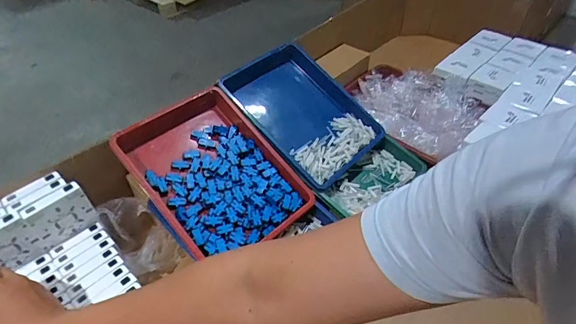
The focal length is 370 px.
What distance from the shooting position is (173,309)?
0.371 meters

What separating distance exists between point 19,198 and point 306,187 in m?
0.462

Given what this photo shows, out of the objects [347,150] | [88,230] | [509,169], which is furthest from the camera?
[347,150]

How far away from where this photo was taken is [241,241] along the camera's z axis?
63.8 cm

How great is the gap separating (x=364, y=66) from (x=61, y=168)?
85.9cm

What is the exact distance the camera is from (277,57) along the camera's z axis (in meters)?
0.835

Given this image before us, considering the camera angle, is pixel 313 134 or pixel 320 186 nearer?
pixel 320 186

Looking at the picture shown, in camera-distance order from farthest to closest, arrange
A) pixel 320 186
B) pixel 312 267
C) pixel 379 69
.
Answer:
pixel 379 69, pixel 320 186, pixel 312 267

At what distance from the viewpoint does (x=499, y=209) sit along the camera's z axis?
9.02 inches

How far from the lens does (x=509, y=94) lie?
2.810ft

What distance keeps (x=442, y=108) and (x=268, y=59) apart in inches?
17.49

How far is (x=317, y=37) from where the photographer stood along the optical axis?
3.351ft

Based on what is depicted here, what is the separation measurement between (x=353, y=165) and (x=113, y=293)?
499mm

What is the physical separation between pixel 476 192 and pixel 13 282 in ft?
1.737

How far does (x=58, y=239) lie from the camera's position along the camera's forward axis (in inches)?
23.72

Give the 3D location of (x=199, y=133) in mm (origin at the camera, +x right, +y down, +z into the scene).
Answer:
(-169, -54, 711)

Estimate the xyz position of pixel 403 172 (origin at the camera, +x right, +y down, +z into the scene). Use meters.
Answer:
(0.251, 0.022, 0.805)

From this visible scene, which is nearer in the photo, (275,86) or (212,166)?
(212,166)

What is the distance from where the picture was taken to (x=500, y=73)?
0.930 m

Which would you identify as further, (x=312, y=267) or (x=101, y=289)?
(x=101, y=289)

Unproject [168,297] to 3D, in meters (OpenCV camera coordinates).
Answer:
(-0.120, 0.135, 0.373)

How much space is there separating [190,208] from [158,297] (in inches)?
11.06

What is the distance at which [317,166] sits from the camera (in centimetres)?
75.4
